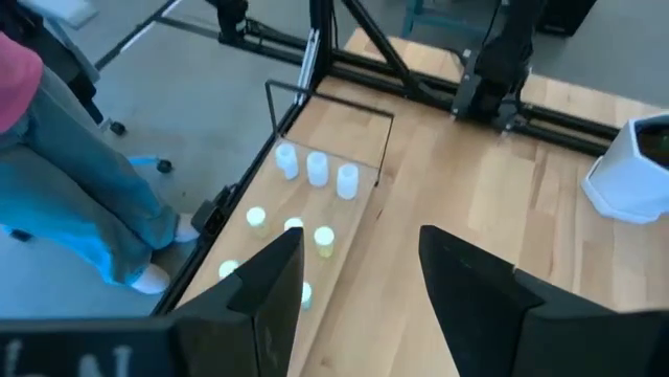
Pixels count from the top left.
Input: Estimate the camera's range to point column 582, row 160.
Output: 652 mm
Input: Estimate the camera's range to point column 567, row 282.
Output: 533 mm
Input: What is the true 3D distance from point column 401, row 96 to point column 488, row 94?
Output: 177 mm
